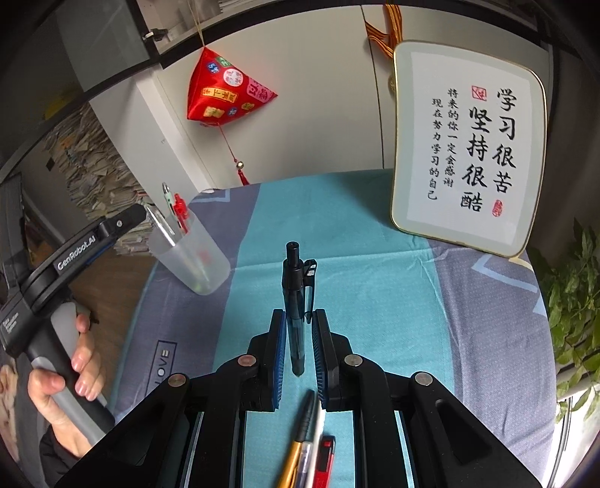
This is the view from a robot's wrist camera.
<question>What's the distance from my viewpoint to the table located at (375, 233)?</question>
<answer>Roughly 284 millimetres.</answer>
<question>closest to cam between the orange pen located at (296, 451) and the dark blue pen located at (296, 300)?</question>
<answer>The dark blue pen.</answer>
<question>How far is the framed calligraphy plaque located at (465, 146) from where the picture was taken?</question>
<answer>Roughly 184 millimetres.</answer>
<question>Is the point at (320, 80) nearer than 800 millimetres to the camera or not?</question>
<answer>Yes.</answer>
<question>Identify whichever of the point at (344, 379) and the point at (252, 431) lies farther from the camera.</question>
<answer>The point at (252, 431).</answer>
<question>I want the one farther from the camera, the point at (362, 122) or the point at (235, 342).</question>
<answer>The point at (362, 122).</answer>
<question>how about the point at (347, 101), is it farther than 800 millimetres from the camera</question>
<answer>No.</answer>
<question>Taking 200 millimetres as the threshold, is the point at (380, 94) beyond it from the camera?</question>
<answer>Yes.</answer>
